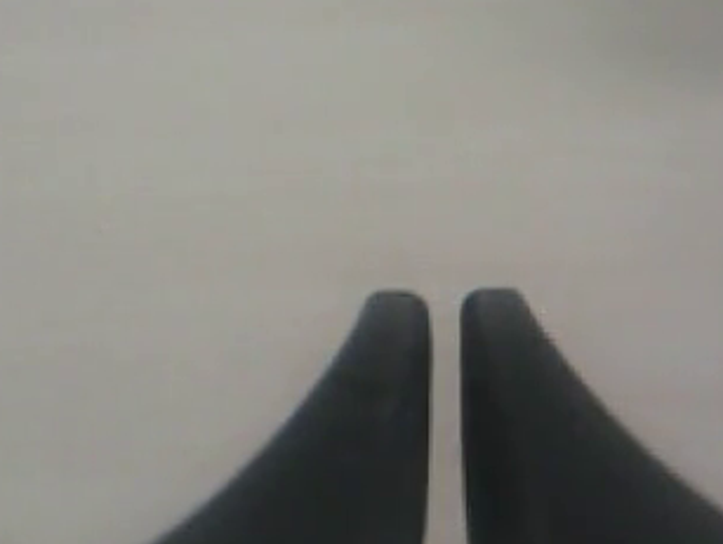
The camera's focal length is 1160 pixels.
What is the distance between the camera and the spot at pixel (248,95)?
Seen from the camera, the spot at pixel (248,95) lies at a depth of 0.535 m.
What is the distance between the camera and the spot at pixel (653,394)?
Seen from the camera, the spot at pixel (653,394) lies at a depth of 0.362 m.
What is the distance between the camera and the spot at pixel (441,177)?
Seen from the camera, the spot at pixel (441,177) lies at a depth of 0.465 m.
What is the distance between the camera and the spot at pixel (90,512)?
Seen from the camera, the spot at pixel (90,512) lies at a depth of 0.357 m.
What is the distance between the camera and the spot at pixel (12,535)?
Seen from the camera, the spot at pixel (12,535) lies at a depth of 0.353 m.
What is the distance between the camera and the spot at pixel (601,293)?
Seen from the camera, the spot at pixel (601,293) lies at a depth of 0.400 m.
